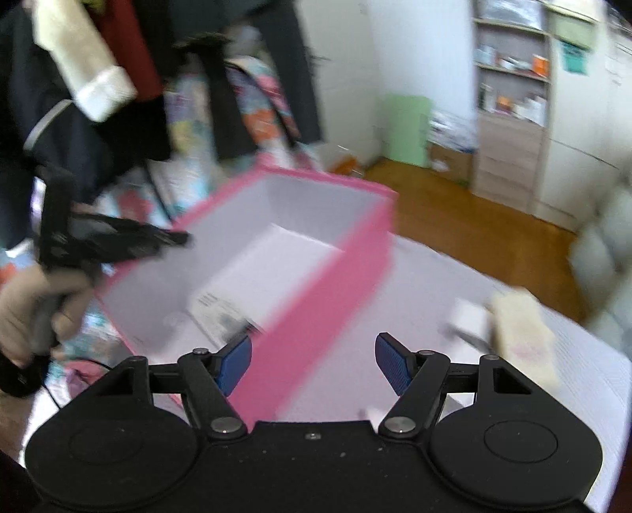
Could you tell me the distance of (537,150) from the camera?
4.177 feet

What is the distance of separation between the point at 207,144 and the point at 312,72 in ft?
1.374

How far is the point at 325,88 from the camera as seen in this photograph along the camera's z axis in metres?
1.584

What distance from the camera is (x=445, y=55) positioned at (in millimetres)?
1469

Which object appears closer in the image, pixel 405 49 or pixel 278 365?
pixel 278 365

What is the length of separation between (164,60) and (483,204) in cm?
191.0

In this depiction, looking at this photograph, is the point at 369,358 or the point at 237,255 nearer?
the point at 369,358

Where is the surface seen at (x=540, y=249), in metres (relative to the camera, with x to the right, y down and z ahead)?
(1.292, -0.137, 1.314)

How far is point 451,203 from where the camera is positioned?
1748mm

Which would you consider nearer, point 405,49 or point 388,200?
point 388,200

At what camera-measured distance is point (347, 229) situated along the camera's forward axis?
0.387 meters

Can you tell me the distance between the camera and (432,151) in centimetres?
192.8

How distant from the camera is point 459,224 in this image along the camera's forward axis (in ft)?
5.177

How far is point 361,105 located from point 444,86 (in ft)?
2.149

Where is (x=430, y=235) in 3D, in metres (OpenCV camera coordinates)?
(0.645, -0.211, 1.544)

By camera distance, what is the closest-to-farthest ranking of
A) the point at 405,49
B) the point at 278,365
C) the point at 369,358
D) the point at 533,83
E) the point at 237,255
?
the point at 278,365 → the point at 369,358 → the point at 237,255 → the point at 533,83 → the point at 405,49

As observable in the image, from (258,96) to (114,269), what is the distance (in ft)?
3.051

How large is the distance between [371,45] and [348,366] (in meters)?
2.371

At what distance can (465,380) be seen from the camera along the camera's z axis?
0.082m

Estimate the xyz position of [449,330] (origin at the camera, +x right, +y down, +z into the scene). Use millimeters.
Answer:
(147, 61, 293)

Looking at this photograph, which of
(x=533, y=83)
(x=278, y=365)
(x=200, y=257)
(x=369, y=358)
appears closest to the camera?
(x=278, y=365)

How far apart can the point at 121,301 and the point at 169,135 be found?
0.515m

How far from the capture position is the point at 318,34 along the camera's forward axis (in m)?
1.349
